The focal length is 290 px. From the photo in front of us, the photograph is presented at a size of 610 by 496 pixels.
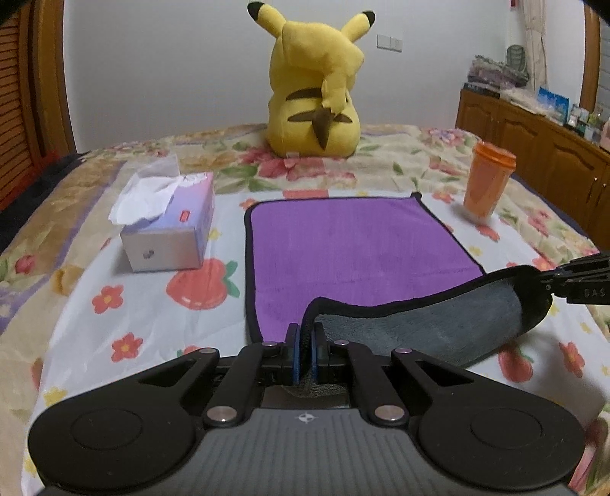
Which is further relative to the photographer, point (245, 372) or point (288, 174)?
point (288, 174)

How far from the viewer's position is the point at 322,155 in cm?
63.0

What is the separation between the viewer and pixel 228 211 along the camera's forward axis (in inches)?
15.87

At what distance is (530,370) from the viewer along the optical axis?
0.208 m

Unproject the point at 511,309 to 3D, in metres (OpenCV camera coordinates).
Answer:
(0.186, 0.041, 0.210)

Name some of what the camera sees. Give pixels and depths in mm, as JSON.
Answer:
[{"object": "wooden cabinet", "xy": [534, 152], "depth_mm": 1043}, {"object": "orange lidded cup", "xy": [487, 179], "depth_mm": 380}, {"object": "purple towel", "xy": [354, 244], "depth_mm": 346}, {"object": "tissue box", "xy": [172, 236], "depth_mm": 270}, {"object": "yellow plush toy", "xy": [316, 95], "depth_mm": 563}]

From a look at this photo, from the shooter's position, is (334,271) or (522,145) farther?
(522,145)

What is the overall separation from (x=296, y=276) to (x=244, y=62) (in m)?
1.486

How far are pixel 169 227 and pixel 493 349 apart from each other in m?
0.353

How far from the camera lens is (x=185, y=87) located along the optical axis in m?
1.237

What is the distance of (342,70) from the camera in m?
0.508

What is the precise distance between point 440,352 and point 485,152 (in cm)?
34.9

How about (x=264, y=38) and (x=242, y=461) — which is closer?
(x=242, y=461)

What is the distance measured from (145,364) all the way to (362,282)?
0.744ft

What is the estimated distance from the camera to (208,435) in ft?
0.166

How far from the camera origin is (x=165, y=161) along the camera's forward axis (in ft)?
1.069

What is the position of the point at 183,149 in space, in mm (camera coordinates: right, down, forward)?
(-353, -324, 697)

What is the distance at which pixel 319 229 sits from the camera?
0.369 m
